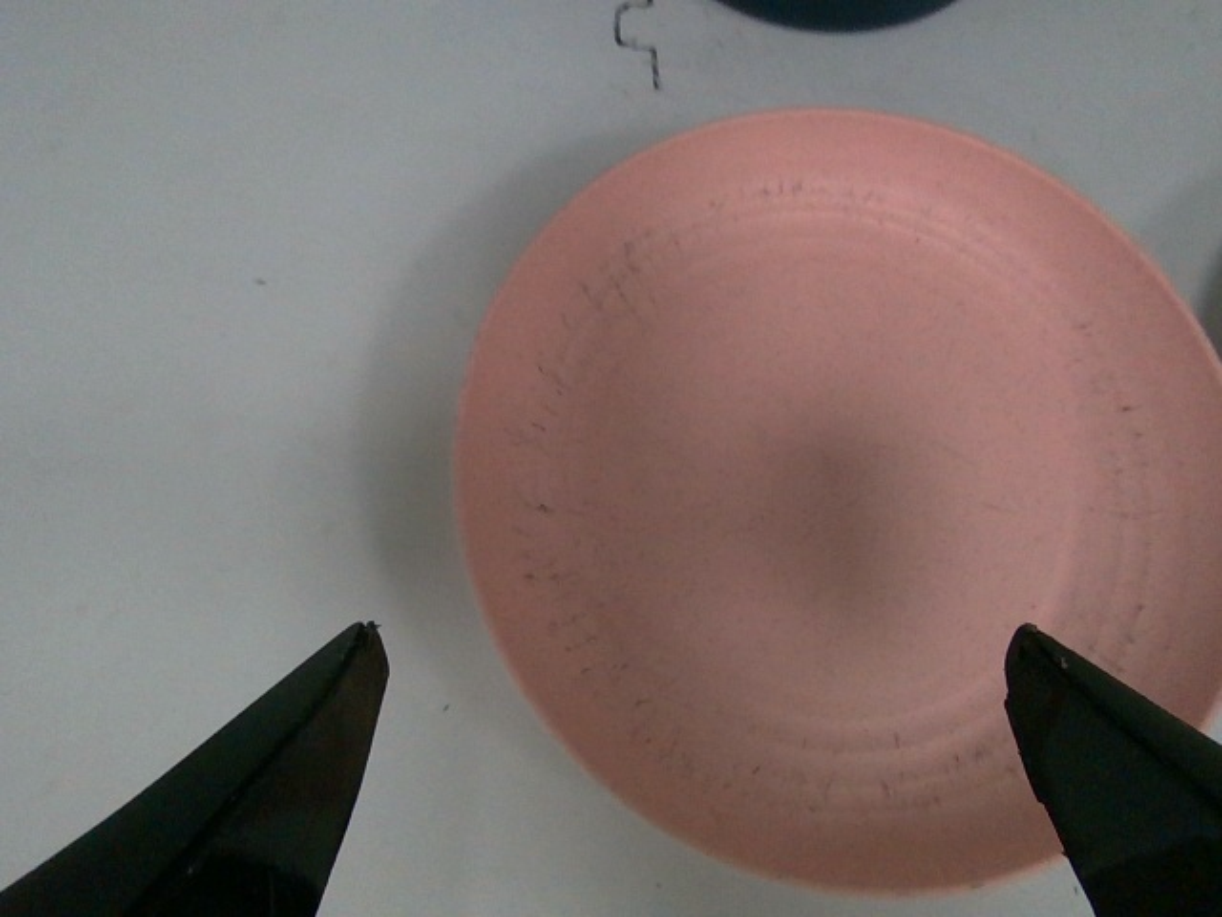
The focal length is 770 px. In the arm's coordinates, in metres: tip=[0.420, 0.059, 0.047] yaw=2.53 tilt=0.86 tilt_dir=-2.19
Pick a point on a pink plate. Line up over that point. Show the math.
Pink plate: at (841, 497)
Spot straight below the gripper: (629, 685)
Error right in the picture ≈ 0.064 m
Error up in the picture ≈ 0.056 m
Picture right, in the arm's axes = (cos(yaw), sin(yaw)) = (cos(2.53), sin(2.53)) = (-0.819, 0.574)
Picture up, in the arm's axes = (-sin(yaw), cos(yaw)) = (-0.574, -0.819)
Move = error right × picture right + error up × picture up = 0.064 × (-0.819, 0.574) + 0.056 × (-0.574, -0.819) = (-0.085, -0.009) m
Goal = tip + move = (0.420, 0.059) + (-0.085, -0.009) = (0.335, 0.050) m
Length of the move = √((-0.085)² + (-0.009)²) = 0.085 m
Lined up before the move (within 0.02 m)? 0.085 ≥ 0.02, so no
